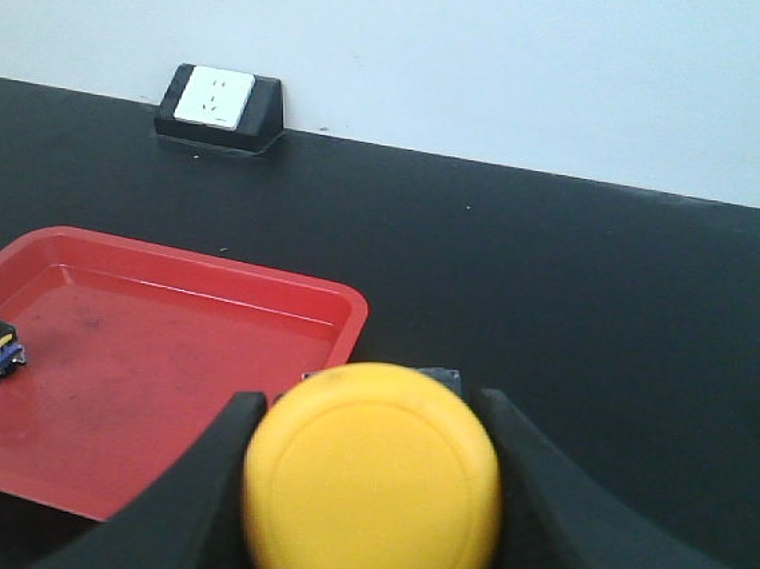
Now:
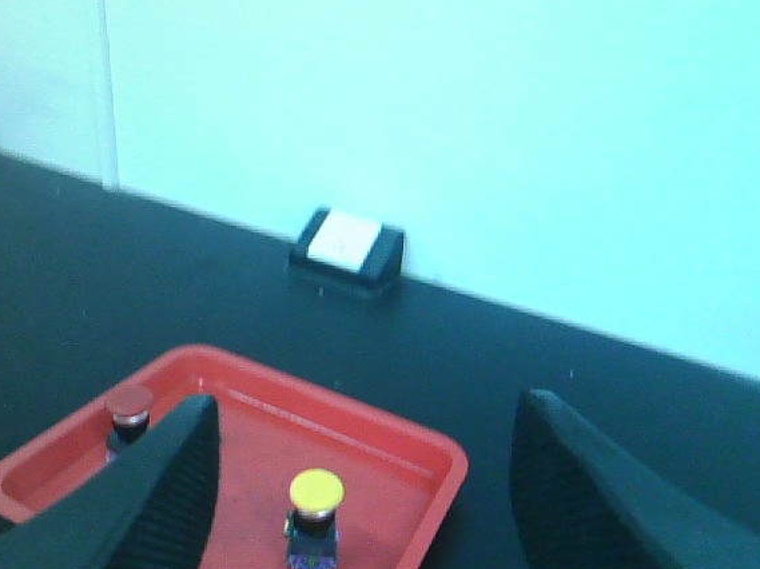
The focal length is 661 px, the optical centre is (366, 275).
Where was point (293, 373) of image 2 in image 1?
[171, 243]
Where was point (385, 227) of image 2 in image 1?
[258, 78]
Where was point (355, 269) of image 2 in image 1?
[231, 126]
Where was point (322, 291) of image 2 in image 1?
[196, 155]
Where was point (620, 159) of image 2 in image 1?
out of view
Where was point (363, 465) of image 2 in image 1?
[258, 326]
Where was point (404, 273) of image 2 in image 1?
[286, 127]
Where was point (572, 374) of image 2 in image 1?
[468, 207]
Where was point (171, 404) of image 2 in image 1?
[31, 292]
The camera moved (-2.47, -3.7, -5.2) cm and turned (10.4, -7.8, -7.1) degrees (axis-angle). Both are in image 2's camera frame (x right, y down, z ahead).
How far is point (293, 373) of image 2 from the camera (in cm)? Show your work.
In image 1: (171, 243)
Lens distortion: small
Without the rotation = (171, 243) rotated by (-10.4, 7.8, 7.1) degrees = (263, 345)
Shift in x = 263 - 293 = -30 px
Pixels from centre = 263 - 366 = -103 px
Depth = (focal length * move right - pixels from centre * move ahead) / shift = (661 * (-2.47) - (-103) * (-5.2)) / (-30) = (-1632.67 - 535.6) / (-30) = -2168.27 / (-30) = 72.3 cm
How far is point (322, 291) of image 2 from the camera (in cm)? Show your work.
In image 1: (196, 155)
Lens distortion: small
Without the rotation = (196, 155) rotated by (-10.4, 7.8, 7.1) degrees = (299, 264)
Shift in y = 264 - 291 = -27 px
Pixels from centre = 264 - 275 = -11 px
Depth = (focal length * move down - pixels from centre * move ahead) / shift = (661 * (-3.7) - (-11) * (-5.2)) / (-27) = (-2445.7 - 57.2) / (-27) = -2502.9 / (-27) = 92.7 cm
